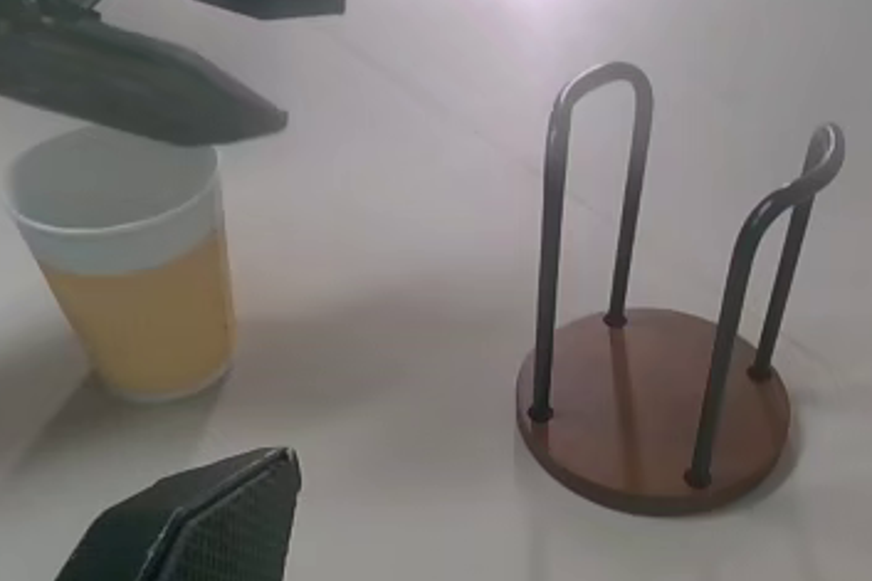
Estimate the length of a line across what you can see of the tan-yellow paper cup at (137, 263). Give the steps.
Actual size ~ 6.0 cm
Edge pixels: (45, 273), (225, 254)
Size in pixels = sqrt((225 - 45)**2 + (273 - 254)**2) = 181 px
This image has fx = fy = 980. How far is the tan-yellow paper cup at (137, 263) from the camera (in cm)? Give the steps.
Distance = focal length * actual size / size in pixels = 980 * 6.0 / 181 = 32.5 cm
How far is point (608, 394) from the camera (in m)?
0.38
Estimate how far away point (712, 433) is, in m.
0.34
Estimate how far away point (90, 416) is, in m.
0.37
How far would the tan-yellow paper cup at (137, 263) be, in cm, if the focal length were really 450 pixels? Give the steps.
Distance = focal length * actual size / size in pixels = 450 * 6.0 / 181 = 14.9 cm
